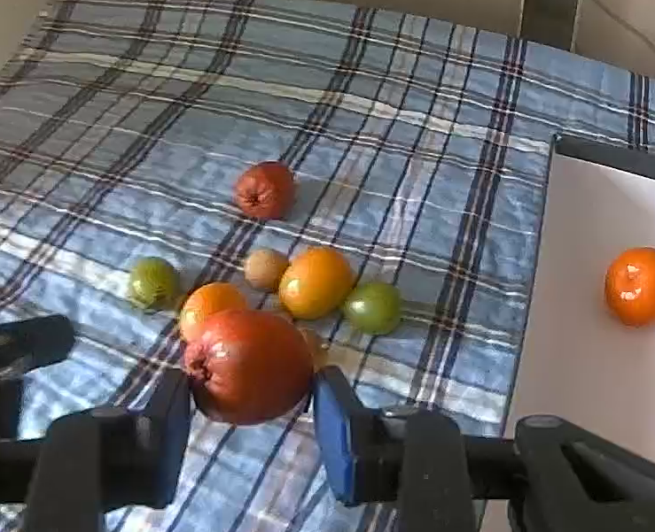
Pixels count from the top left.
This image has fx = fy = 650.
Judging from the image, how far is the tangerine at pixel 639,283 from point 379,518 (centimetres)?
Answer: 17.0 cm
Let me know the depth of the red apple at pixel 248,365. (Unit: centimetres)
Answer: 13.2 cm
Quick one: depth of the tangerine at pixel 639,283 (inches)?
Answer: 11.9 in
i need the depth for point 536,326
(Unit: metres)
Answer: 0.319 m
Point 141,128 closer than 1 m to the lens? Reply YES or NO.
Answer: YES
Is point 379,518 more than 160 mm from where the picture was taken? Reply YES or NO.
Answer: YES
